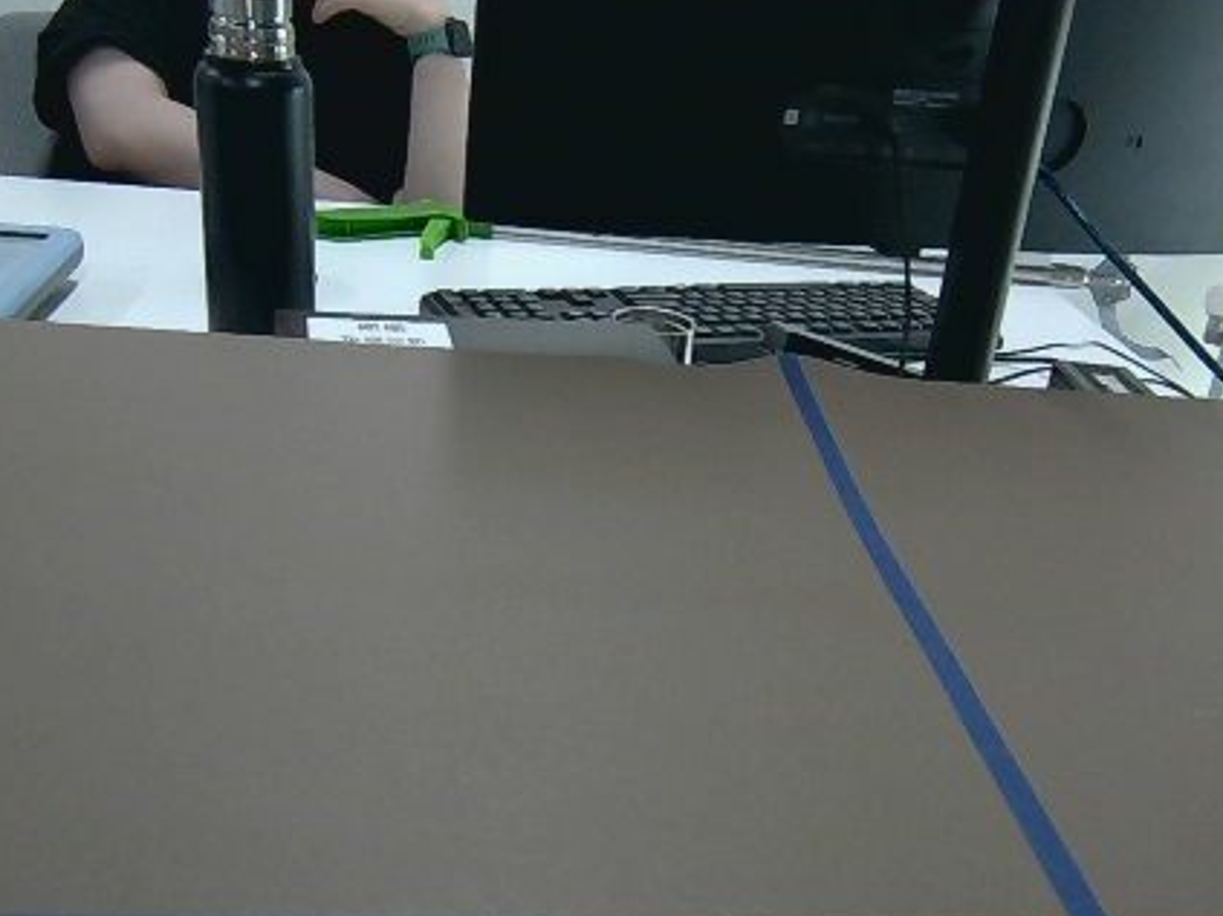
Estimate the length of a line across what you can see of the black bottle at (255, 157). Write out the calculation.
Actual size ≈ 6.6 cm
Opposite edges: (203, 160), (313, 155)
Apparent size = √((313 - 203)² + (160 - 155)²) = 110 px
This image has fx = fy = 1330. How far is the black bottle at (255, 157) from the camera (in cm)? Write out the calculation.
Depth = focal length × actual size / apparent size = 1330 × 6.6 / 110 = 79.8 cm
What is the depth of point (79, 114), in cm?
133.5
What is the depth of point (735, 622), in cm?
44.4
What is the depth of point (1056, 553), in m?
0.515
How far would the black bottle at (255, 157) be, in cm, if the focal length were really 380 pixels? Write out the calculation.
Depth = focal length × actual size / apparent size = 380 × 6.6 / 110 = 22.8 cm
